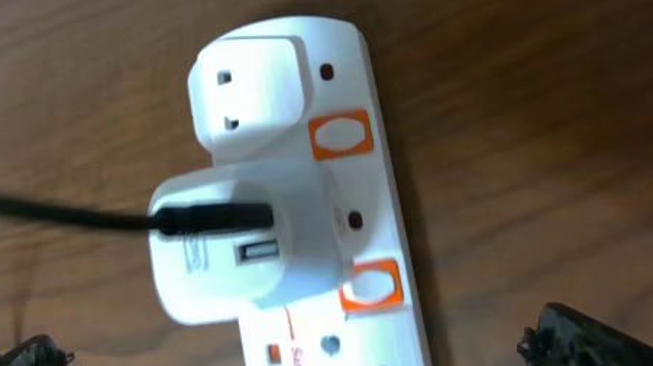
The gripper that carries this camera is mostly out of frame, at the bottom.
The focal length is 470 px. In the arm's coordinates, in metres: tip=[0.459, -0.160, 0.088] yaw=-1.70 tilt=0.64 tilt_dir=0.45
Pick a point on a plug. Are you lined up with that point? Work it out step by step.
Plug: at (235, 272)
Where the gripper would land if it went straight down: (360, 309)
Error right in the picture ≈ -0.031 m
Error up in the picture ≈ 0.014 m
Picture right, in the arm's axes = (cos(yaw), sin(yaw)) = (cos(-1.70), sin(-1.70)) = (-0.129, -0.992)
Picture up, in the arm's axes = (-sin(yaw), cos(yaw)) = (0.992, -0.129)
Move = error right × picture right + error up × picture up = -0.031 × (-0.129, -0.992) + 0.014 × (0.992, -0.129) = (0.018, 0.029) m
Goal = tip + move = (0.459, -0.160) + (0.018, 0.029) = (0.477, -0.131) m
Length of the move = √(0.018² + 0.029²) = 0.034 m
Lined up (within 0.02 m)? 0.034 ≥ 0.02, so no
